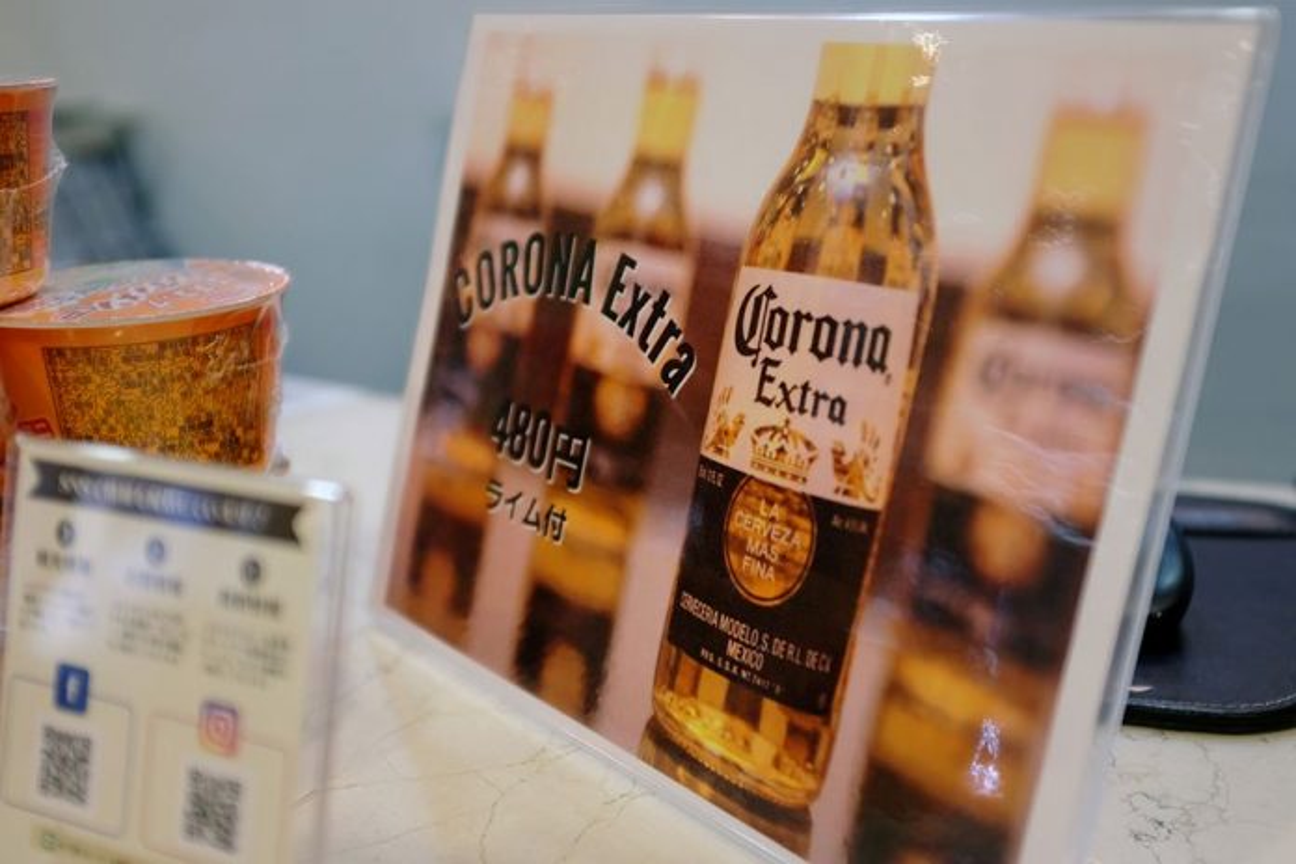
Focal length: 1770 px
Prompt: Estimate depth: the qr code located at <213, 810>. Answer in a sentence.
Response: It's roughly 18.1 inches from the lens.

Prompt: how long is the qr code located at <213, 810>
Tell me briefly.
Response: around 0.9 inches

